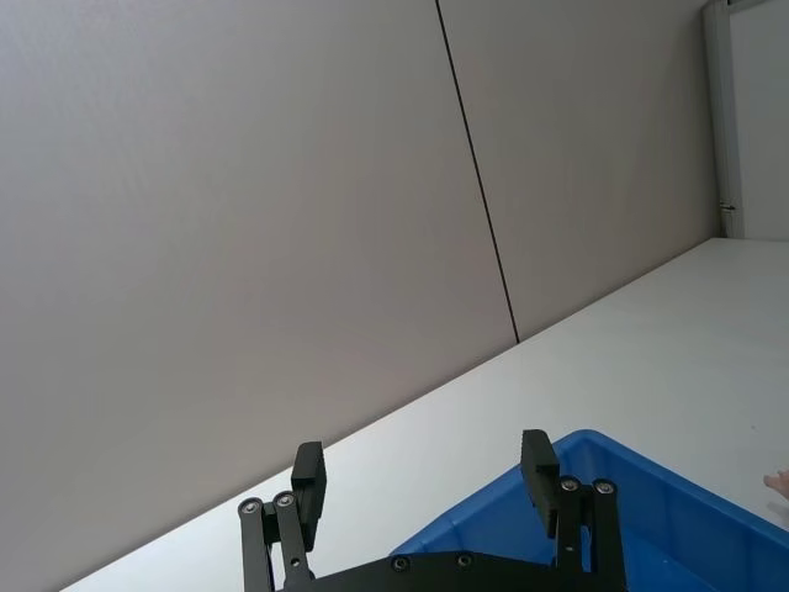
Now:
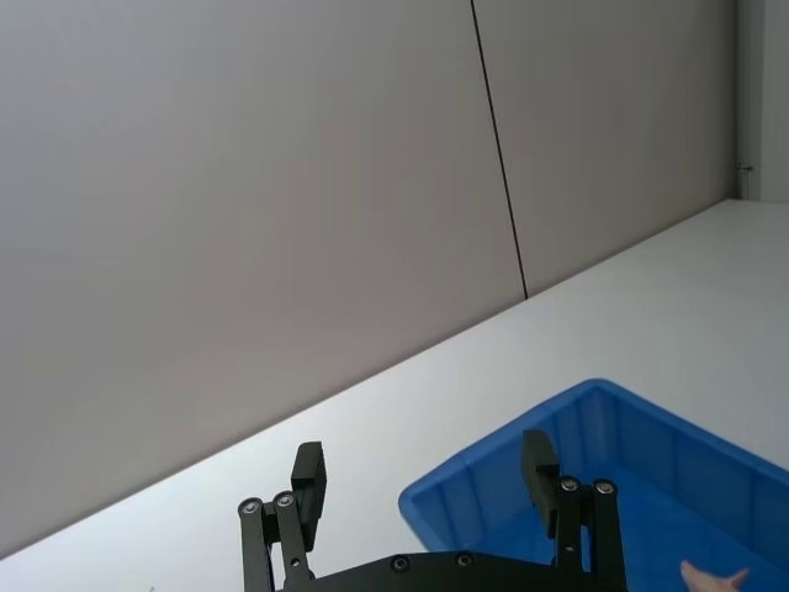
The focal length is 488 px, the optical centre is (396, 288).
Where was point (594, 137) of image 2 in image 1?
[578, 182]
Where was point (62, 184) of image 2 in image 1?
[48, 244]
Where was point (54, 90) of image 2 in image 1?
[44, 154]
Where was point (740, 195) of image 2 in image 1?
[725, 234]
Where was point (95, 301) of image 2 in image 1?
[79, 359]
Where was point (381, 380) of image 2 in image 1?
[372, 431]
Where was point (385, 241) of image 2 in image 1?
[373, 290]
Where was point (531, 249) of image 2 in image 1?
[521, 293]
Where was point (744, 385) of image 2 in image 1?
[737, 430]
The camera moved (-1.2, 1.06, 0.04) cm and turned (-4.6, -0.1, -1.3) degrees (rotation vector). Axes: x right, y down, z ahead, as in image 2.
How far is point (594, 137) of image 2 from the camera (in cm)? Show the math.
In image 1: (578, 182)
Lens distortion: small
With the camera's turn undone = (578, 182) rotated by (4.6, 0.1, 1.3) degrees = (586, 144)
Shift in x = 586 - 594 = -8 px, too small to triangulate
Estimated depth: about 64.8 cm
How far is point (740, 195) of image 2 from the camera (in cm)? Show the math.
In image 1: (725, 234)
Lens distortion: small
With the camera's turn undone = (725, 234) rotated by (4.6, 0.1, 1.3) degrees = (732, 201)
Shift in x = 732 - 740 = -8 px, too small to triangulate
Estimated depth: about 76.7 cm
